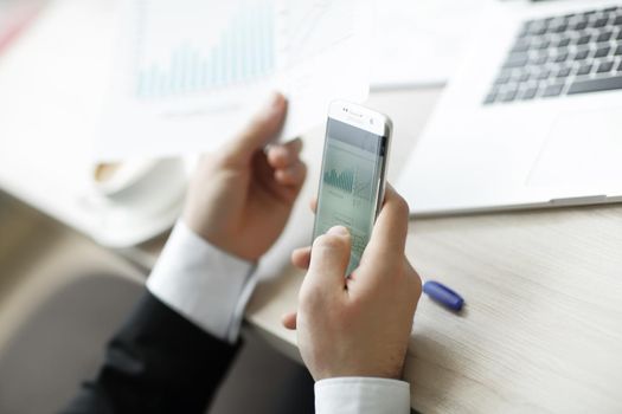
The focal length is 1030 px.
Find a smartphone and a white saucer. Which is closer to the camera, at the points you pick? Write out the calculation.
Smartphone: at (352, 173), depth ≈ 67.9 cm
White saucer: at (140, 207), depth ≈ 84.6 cm
Depths: 67.9 < 84.6
Closer: smartphone
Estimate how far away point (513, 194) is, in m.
0.710
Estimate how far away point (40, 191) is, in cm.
92.4
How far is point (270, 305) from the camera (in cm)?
75.7
